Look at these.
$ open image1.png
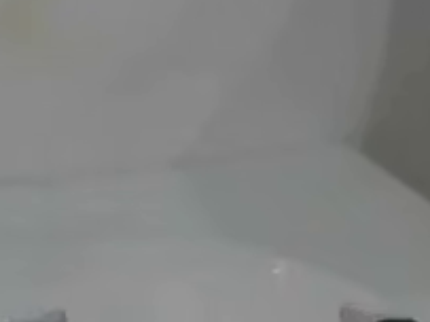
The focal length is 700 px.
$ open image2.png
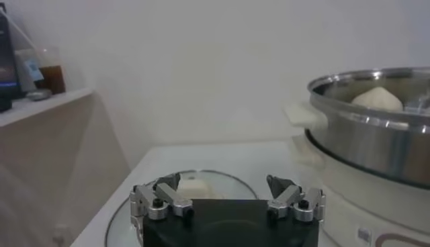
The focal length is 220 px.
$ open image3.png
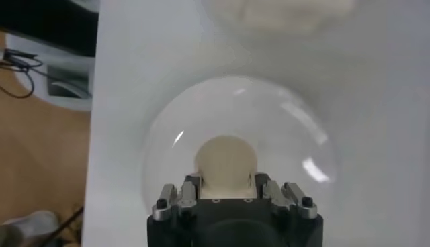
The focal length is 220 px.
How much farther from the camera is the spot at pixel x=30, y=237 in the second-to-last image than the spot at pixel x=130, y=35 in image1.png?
16.3 inches
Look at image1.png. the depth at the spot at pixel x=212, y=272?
15.5 inches
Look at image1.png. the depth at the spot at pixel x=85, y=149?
22.7 inches
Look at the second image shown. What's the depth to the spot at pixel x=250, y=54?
23.5 inches
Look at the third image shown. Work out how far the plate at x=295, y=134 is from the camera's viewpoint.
14.3 inches
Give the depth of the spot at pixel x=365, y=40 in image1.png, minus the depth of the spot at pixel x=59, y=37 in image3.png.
-4.6 inches
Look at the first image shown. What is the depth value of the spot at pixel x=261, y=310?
14.6 inches
